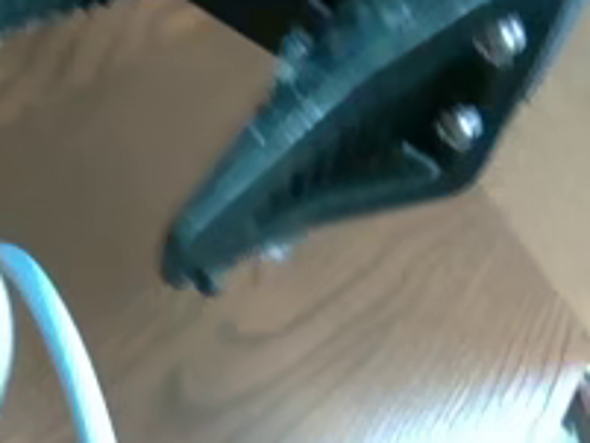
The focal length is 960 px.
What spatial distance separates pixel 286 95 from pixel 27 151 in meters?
0.459

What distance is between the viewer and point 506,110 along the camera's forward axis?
0.169 metres

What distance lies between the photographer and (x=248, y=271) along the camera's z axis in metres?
0.661

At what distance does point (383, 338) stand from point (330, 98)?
618mm

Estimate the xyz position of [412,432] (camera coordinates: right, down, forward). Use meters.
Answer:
(0.081, 0.153, 0.716)

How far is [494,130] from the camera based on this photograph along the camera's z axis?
0.173 meters

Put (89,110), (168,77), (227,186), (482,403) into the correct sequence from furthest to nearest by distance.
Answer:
(482,403) > (168,77) > (89,110) > (227,186)

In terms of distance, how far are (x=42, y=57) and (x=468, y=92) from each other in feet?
1.604

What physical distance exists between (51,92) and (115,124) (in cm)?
5.1

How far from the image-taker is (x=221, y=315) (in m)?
0.624

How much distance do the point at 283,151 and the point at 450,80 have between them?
0.044 metres

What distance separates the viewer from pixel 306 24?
0.634 feet

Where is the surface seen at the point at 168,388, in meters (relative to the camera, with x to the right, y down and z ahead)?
(-0.077, 0.100, 0.566)

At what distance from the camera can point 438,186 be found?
0.582ft

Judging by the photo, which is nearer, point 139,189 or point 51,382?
point 51,382

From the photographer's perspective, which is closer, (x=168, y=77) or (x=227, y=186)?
(x=227, y=186)

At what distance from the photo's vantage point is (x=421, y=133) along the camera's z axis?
0.561ft

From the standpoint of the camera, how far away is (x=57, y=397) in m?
0.505

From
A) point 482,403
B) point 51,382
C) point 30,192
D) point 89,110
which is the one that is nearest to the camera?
point 51,382

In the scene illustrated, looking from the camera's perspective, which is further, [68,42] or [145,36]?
[145,36]

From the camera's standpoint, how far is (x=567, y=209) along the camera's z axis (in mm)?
938

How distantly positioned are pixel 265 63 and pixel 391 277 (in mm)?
201

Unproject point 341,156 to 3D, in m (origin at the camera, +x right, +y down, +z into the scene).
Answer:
(0.007, -0.011, 0.163)
